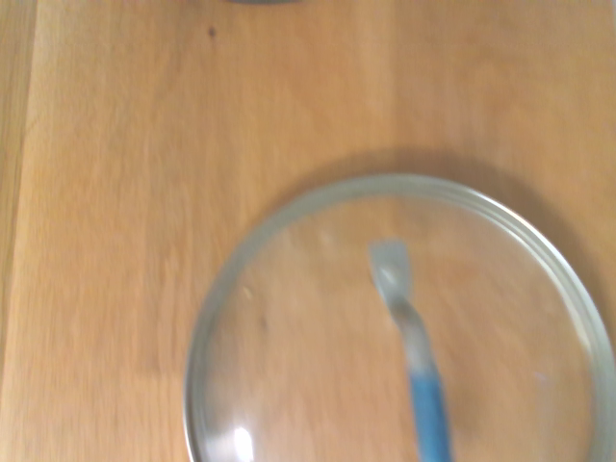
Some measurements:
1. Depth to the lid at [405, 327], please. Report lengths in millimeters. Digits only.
224
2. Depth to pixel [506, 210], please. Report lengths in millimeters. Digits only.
231
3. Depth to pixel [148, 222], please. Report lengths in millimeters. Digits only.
230
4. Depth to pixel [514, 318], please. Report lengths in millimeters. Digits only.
225
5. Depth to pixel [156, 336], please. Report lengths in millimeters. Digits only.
222
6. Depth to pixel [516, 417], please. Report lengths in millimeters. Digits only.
220
